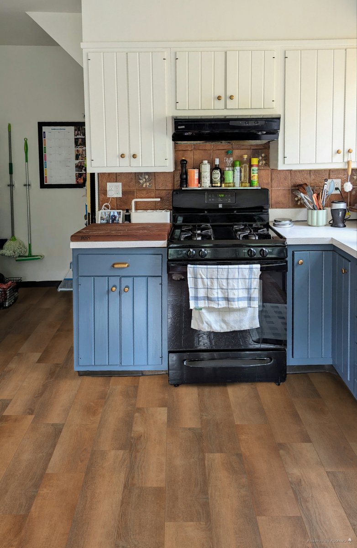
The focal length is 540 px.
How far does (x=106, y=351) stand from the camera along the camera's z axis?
3.35m

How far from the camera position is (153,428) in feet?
8.97

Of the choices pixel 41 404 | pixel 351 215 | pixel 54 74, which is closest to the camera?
pixel 41 404

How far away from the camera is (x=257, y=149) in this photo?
3883 mm

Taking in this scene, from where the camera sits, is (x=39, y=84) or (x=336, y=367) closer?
(x=336, y=367)

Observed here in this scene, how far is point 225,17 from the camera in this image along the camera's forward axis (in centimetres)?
350

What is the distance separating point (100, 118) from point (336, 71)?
61.5 inches

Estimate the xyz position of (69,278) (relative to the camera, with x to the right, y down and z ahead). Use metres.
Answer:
(-1.09, 0.05, 5.41)

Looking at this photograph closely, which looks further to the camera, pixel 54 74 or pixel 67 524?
pixel 54 74

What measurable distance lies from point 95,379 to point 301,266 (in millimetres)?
1443

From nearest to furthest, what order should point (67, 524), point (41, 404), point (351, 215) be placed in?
point (67, 524), point (41, 404), point (351, 215)

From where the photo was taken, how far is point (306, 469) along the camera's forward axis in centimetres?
235

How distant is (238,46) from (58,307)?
284 centimetres

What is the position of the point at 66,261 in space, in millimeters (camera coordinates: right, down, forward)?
(-1214, -139, 5891)

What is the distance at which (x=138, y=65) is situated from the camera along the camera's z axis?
11.5 ft

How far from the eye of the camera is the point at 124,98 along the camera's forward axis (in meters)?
3.55

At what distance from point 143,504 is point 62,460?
0.51 metres

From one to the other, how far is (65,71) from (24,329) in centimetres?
272

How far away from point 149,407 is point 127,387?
32cm

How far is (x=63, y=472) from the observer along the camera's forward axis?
2.34 metres

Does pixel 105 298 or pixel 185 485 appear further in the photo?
pixel 105 298

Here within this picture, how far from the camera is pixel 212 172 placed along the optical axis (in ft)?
12.7

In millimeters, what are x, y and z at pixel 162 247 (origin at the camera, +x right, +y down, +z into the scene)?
(-96, -159, 3201)
